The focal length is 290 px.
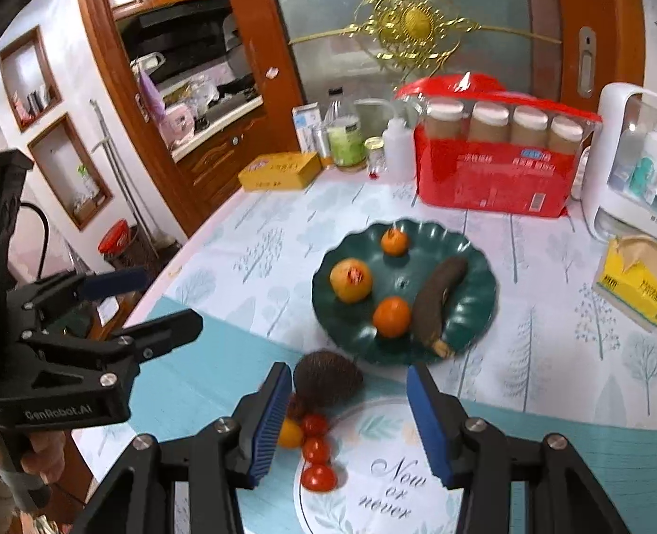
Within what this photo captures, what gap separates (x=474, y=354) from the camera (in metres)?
0.291

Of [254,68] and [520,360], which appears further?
[254,68]

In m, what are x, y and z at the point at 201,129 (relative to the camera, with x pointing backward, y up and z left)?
(-1.317, 0.746, 0.684)

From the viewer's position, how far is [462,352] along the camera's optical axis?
29.7 centimetres

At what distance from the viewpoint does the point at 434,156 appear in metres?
0.398

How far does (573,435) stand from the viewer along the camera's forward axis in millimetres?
186

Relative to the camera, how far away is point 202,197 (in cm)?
138.0

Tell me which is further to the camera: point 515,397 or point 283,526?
point 515,397

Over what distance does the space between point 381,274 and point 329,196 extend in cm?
24.5

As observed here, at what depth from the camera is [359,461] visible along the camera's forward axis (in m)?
0.243

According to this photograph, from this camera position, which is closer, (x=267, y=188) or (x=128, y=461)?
(x=128, y=461)

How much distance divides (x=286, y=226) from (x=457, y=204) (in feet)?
1.023

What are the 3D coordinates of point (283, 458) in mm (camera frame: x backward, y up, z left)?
(-261, -204, 53)

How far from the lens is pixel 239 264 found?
1.622ft

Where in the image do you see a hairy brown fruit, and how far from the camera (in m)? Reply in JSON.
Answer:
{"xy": [329, 375], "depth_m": 0.267}

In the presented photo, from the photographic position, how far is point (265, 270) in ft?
1.535

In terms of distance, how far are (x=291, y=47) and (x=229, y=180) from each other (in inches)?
43.58

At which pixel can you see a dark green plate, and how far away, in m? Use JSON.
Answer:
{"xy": [475, 295], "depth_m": 0.326}

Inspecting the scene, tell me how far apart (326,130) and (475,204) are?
342 millimetres
